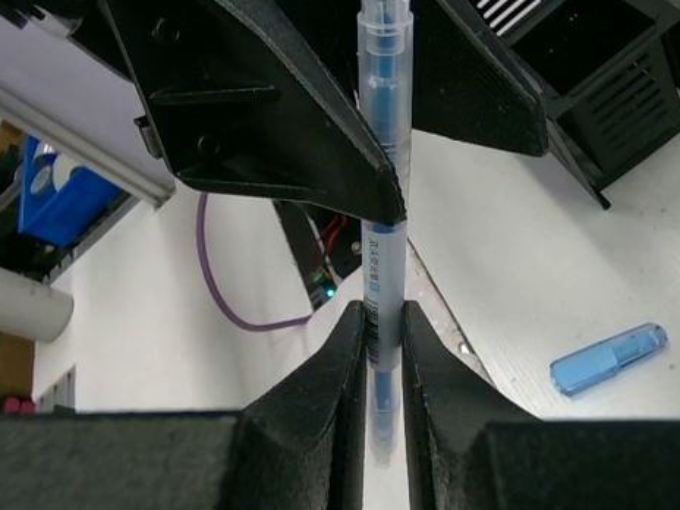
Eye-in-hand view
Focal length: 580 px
<question>Which object lies further away from the lens, point x=604, y=227 or the blue pen at x=383, y=87?</question>
<answer>Point x=604, y=227 is the farther one.</answer>
<question>closest to cam between point x=122, y=312 and point x=394, y=197?</question>
<answer>Point x=394, y=197, by the look of it.</answer>
<question>whats closer to the camera point x=400, y=135 or point x=68, y=345</question>
<answer>That would be point x=400, y=135.</answer>
<question>30 centimeters — is point x=630, y=137 closer than that to the camera? True or false?</question>
<answer>false</answer>
<question>Camera distance of point x=330, y=242? Roughly is fine.</question>
<answer>Its depth is about 62 centimeters.</answer>
<question>What's the spatial distance between the blue pen at x=383, y=87 and point x=330, y=242? Roughly is fine.</question>
<answer>Around 52 centimeters, point to point.</answer>
